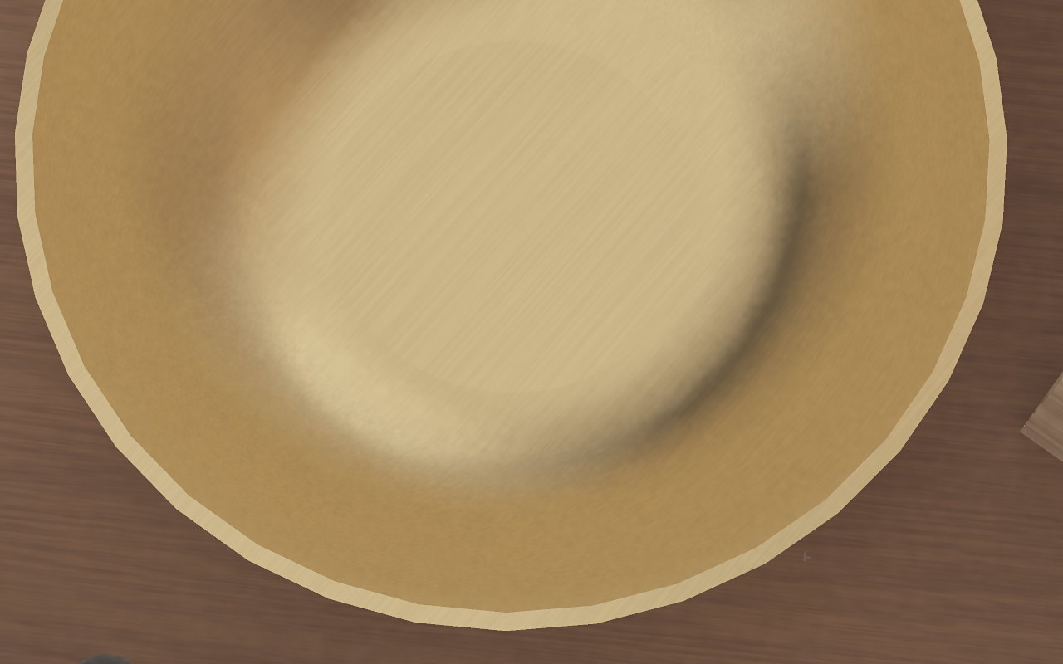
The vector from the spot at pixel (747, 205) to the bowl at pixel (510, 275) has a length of 0.046 m.
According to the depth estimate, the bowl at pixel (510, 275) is 0.495 m from the camera.
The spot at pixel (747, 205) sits 0.497 m from the camera.
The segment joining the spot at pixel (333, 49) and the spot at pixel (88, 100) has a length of 0.054 m.
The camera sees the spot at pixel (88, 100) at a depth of 0.472 m.
